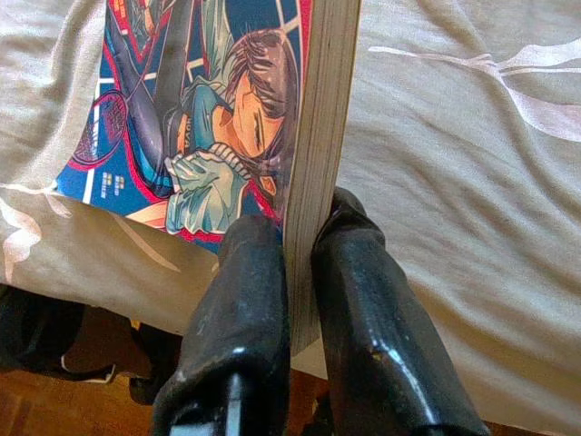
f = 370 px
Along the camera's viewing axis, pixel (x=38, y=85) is 23.7 cm out.
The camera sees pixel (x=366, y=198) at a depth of 18.6 cm.
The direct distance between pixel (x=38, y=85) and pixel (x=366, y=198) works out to 22.2 cm.
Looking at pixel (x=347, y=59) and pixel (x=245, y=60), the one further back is pixel (x=245, y=60).
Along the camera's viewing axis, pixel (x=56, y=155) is 22.4 cm out.
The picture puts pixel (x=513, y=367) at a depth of 17.2 cm.
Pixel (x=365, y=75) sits 19.5 cm from the camera.
